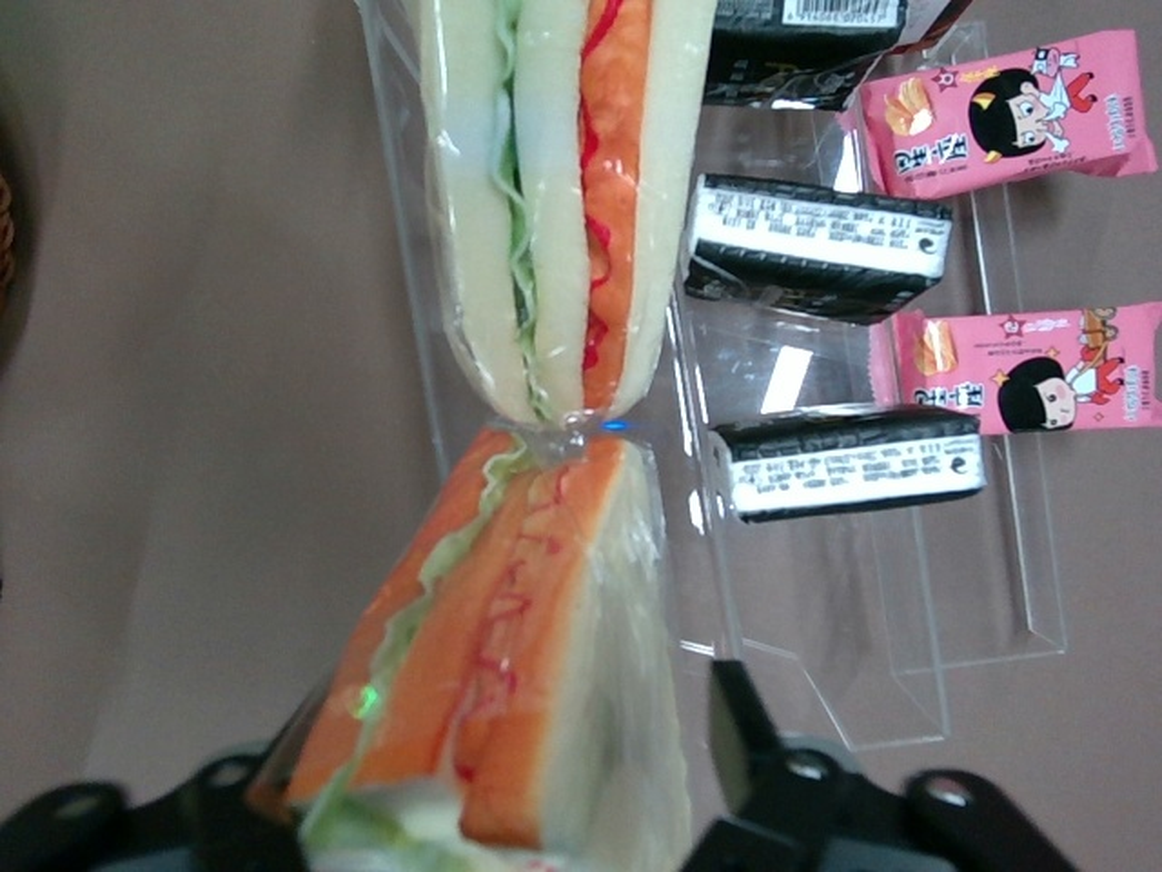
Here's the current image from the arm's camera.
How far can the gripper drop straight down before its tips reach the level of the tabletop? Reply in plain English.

The drop is 197 mm.

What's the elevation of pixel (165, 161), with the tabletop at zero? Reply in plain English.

Its height is 0 mm.

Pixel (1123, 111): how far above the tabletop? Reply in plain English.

It's 66 mm up.

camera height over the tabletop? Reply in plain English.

It's 348 mm up.

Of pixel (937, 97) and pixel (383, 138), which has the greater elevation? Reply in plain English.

Pixel (937, 97) is higher.

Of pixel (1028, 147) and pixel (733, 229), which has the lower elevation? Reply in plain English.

It's pixel (1028, 147).

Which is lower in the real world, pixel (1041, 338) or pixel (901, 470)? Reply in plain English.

It's pixel (1041, 338).

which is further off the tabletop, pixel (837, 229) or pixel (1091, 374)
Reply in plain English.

It's pixel (837, 229).

